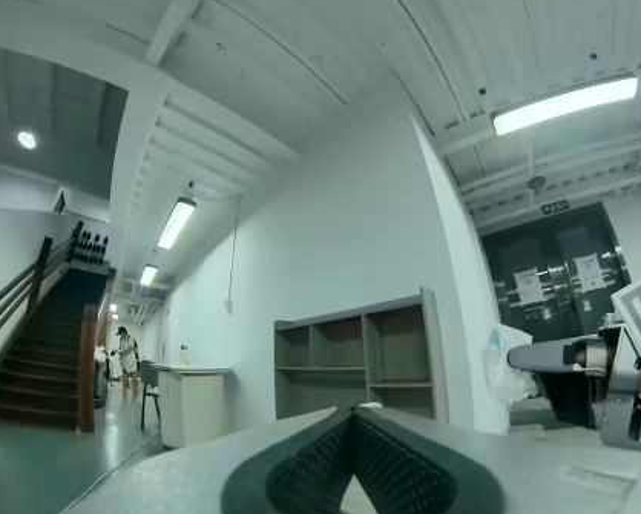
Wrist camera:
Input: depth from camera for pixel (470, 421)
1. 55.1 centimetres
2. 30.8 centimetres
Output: 1.
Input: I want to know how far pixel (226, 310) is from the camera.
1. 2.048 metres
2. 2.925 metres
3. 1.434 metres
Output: 1.
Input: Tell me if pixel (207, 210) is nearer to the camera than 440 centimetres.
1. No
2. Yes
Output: 2.
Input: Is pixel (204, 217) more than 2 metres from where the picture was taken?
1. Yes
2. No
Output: 1.
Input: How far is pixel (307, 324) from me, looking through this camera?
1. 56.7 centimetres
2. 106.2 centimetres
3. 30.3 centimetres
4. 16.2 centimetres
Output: 2.
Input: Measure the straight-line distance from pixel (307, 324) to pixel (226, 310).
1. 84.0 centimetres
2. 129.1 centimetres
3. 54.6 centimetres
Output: 2.
